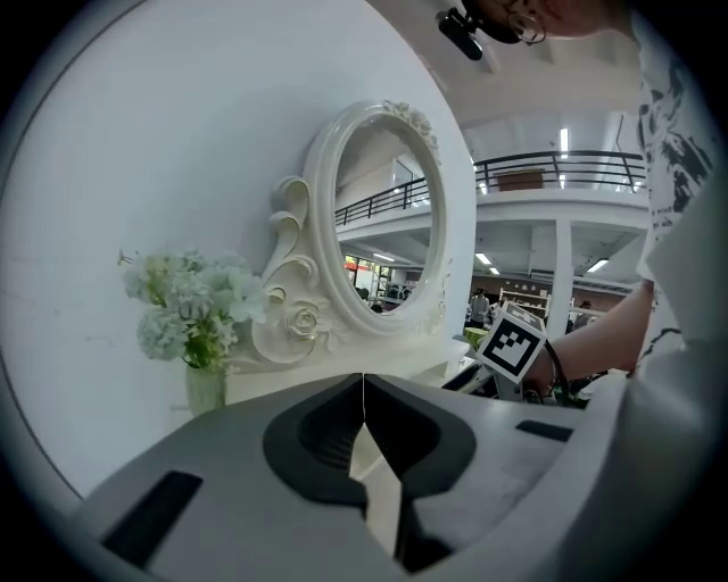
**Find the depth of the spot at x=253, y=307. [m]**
It's about 0.155m away.

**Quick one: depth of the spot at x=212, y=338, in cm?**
It's roughly 12.9cm from the lens.

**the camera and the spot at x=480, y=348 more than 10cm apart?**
yes

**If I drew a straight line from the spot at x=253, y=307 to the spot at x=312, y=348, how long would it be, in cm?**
Around 16.8cm, point to point.

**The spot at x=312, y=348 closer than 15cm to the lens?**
no

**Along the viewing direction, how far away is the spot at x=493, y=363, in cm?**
It's about 16.8cm away.

